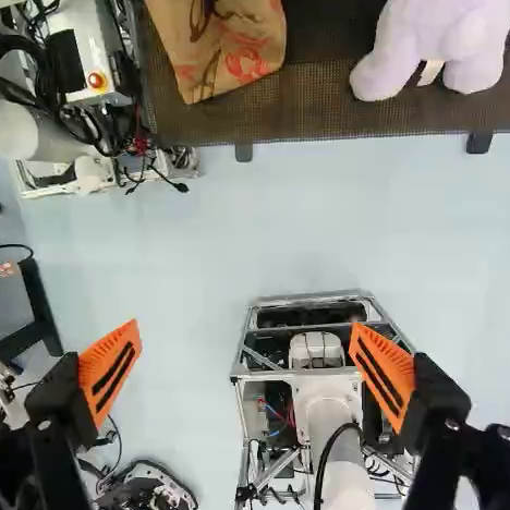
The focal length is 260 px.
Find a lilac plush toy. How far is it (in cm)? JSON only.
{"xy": [461, 33], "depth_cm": 28.9}
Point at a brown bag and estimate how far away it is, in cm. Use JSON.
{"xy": [229, 60], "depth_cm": 38.2}
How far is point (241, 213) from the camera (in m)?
1.145
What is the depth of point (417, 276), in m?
1.098
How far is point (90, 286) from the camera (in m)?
1.404
